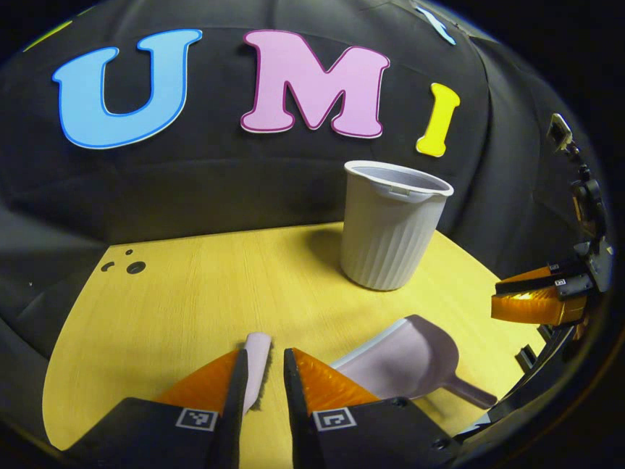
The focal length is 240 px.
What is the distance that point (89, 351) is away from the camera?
0.207m

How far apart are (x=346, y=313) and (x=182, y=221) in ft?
1.275

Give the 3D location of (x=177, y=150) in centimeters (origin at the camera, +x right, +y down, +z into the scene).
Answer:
(-22.3, -17.2, 32.6)

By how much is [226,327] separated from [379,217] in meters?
0.313

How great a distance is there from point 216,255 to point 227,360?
41.4cm

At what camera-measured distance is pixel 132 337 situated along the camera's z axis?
266 mm

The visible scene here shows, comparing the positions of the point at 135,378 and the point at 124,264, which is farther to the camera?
the point at 124,264

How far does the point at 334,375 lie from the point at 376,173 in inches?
16.82

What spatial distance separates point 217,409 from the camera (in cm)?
6.4

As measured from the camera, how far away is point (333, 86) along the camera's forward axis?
1.087ft

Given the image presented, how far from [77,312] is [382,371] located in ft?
1.924

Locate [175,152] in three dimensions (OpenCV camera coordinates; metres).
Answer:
(-0.227, -0.168, 0.327)

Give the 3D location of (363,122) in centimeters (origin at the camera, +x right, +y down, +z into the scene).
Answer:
(10.8, -24.2, 39.4)

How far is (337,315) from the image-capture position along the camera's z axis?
15.06 inches

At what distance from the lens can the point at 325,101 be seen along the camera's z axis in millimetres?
345

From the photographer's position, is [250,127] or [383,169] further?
[383,169]

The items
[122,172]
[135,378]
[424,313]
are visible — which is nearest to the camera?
[135,378]

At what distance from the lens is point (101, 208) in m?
0.329

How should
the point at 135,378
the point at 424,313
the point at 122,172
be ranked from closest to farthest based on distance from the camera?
the point at 135,378
the point at 122,172
the point at 424,313

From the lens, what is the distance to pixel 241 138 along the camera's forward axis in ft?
1.170

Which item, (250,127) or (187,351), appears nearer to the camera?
(187,351)

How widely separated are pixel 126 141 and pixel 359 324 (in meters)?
0.533

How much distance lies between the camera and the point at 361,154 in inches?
17.40
